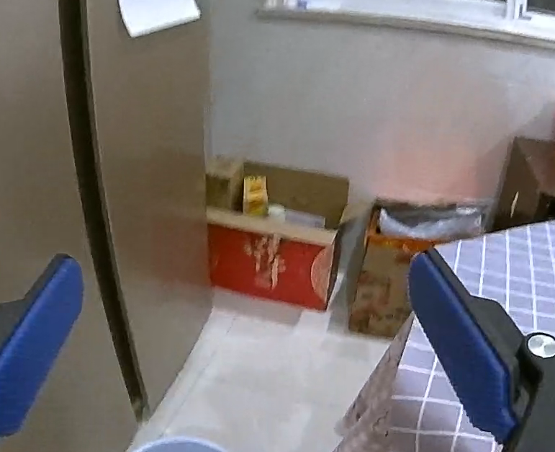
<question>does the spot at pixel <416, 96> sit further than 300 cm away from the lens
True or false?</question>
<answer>False.</answer>
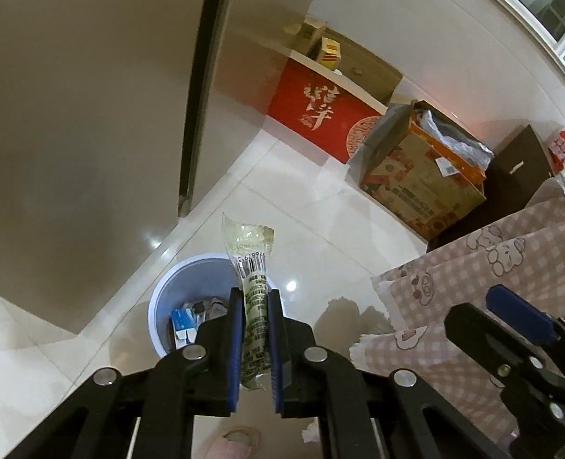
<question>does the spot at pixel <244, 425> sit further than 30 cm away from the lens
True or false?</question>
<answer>True.</answer>
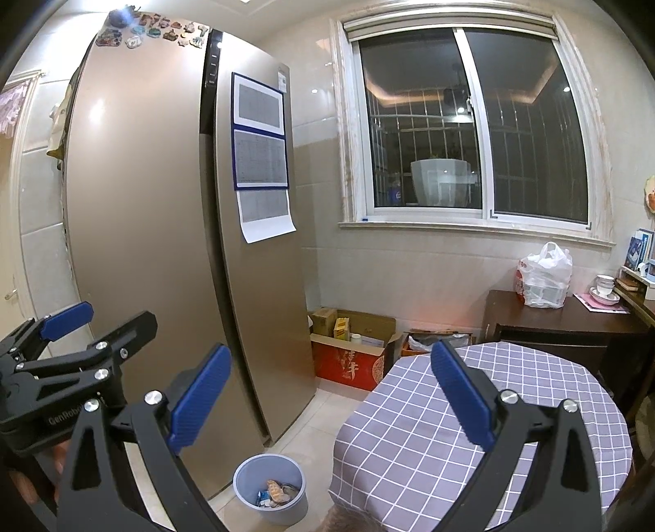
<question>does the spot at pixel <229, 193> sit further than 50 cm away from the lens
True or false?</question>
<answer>True.</answer>
